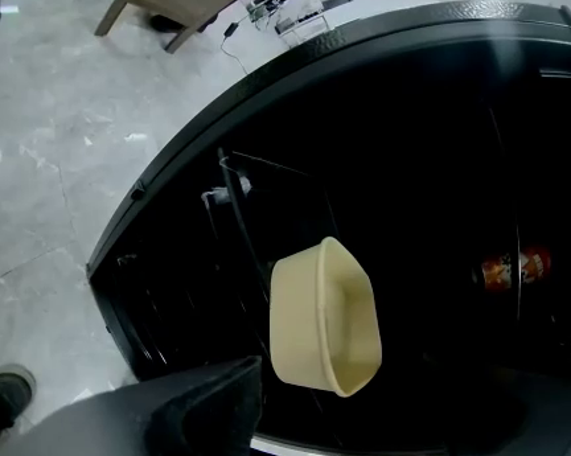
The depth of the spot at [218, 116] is 15.7 centimetres.
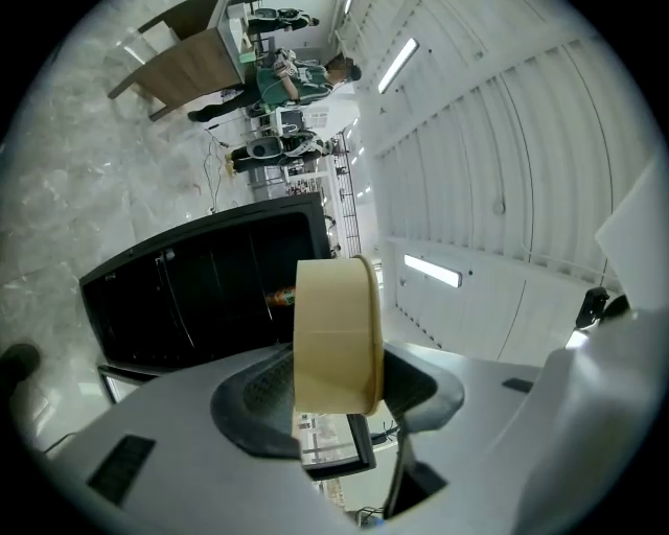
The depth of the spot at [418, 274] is 269.9 centimetres.
